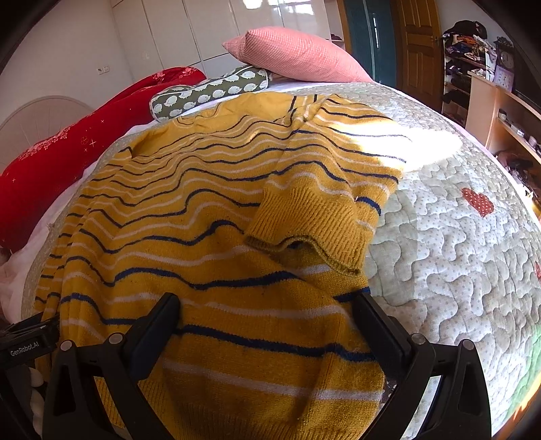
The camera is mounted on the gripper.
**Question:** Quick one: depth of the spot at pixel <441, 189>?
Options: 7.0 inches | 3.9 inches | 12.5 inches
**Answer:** 7.0 inches

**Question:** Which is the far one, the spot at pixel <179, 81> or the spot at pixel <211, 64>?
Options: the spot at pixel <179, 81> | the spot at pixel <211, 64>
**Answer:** the spot at pixel <211, 64>

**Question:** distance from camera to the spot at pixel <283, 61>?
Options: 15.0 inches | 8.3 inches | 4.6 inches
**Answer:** 15.0 inches

